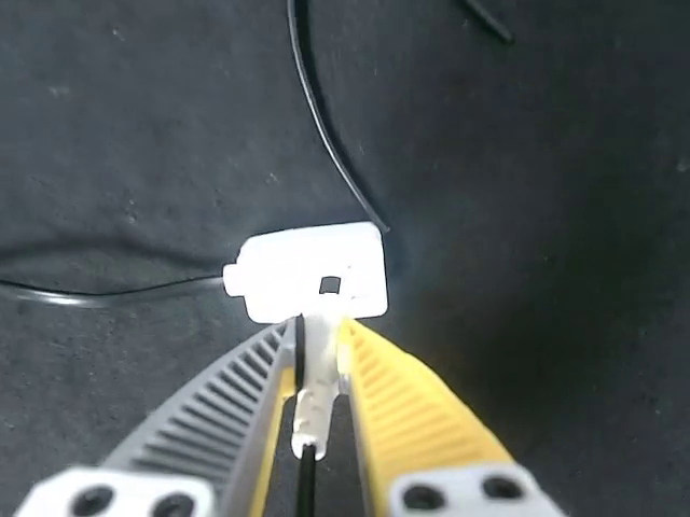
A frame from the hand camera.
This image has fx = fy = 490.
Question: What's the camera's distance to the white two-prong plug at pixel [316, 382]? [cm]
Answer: 13.2 cm from the camera.

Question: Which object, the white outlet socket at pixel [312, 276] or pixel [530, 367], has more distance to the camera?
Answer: The more distant is pixel [530, 367].

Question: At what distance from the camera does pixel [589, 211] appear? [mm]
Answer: 172 mm, roughly.

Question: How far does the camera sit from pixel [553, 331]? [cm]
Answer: I'd estimate 19.4 cm.

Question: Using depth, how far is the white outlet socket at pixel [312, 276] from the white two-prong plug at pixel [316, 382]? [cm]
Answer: About 4.4 cm, straight-line.

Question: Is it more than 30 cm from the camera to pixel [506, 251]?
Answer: No.

